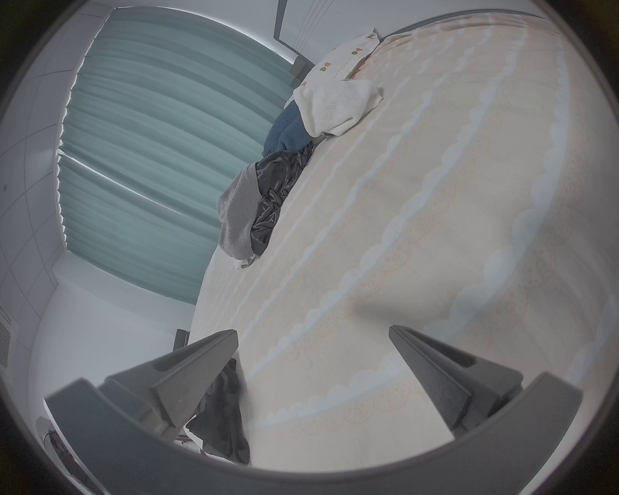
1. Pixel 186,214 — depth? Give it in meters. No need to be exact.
1.49 m
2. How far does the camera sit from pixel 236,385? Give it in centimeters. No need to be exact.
23 cm
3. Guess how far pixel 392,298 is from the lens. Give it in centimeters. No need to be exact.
11 cm
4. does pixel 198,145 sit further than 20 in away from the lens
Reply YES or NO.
YES
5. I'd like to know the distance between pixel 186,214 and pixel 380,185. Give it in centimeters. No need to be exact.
193 cm
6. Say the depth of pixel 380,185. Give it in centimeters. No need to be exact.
16 cm
